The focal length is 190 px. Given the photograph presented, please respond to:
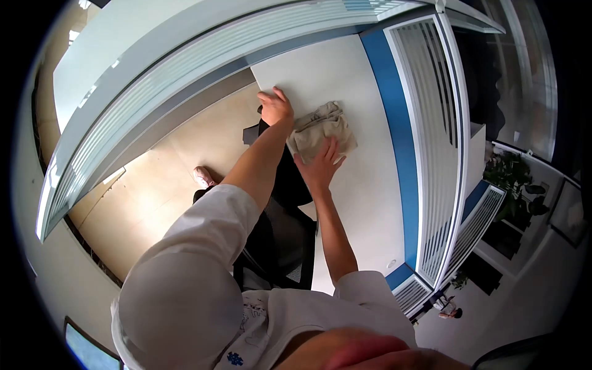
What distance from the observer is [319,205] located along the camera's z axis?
1.716 ft

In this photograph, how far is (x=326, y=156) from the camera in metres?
0.576

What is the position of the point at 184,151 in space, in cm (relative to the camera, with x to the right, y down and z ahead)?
(-85.2, -17.6, 111.7)

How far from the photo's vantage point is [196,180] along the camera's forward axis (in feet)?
3.924

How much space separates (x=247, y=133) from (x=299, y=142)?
1.035 ft

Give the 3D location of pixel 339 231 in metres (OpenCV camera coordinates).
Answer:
(0.087, 0.148, 0.499)

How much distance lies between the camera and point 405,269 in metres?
1.122

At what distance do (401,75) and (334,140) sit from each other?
0.321 m

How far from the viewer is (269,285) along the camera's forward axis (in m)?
0.555

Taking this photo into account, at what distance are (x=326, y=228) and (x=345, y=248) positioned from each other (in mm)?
76

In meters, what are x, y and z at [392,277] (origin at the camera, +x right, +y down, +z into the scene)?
(0.584, 0.691, 1.074)

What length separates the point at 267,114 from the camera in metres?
0.526

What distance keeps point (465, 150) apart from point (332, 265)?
51.2 cm

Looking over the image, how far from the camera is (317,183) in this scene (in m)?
0.546

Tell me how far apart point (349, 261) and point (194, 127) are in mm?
1164

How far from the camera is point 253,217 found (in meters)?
0.233

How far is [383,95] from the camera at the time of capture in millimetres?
640
